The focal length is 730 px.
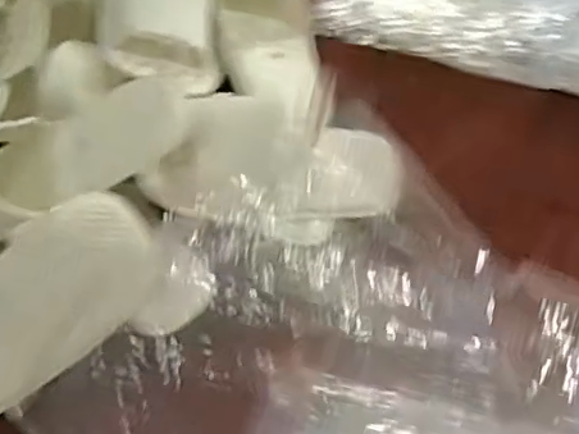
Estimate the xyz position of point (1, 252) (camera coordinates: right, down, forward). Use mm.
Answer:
(-220, 29, 557)

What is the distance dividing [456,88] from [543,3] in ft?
0.43

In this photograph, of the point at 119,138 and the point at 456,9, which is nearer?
the point at 119,138

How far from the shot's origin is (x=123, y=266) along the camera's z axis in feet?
1.99

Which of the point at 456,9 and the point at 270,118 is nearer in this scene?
the point at 270,118

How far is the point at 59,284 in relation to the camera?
1.908 feet

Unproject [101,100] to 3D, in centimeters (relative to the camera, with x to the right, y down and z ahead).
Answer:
(-15.9, -9.6, 63.4)

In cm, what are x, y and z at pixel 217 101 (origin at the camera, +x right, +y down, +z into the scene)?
(-6.0, -9.2, 61.7)

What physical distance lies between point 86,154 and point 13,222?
0.09 meters

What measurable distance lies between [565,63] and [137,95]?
0.41 m

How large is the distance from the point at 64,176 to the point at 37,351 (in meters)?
0.15

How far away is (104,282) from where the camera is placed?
601 mm

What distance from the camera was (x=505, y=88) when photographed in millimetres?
728

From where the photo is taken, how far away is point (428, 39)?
0.73 m

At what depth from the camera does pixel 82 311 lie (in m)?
0.60

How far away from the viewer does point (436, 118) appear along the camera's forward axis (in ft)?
2.32

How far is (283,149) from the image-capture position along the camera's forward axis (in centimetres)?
62.2

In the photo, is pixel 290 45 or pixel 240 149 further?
pixel 290 45

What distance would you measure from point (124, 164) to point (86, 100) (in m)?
0.07

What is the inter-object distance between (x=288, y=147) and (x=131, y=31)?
191 mm

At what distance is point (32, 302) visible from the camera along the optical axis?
57.3 centimetres
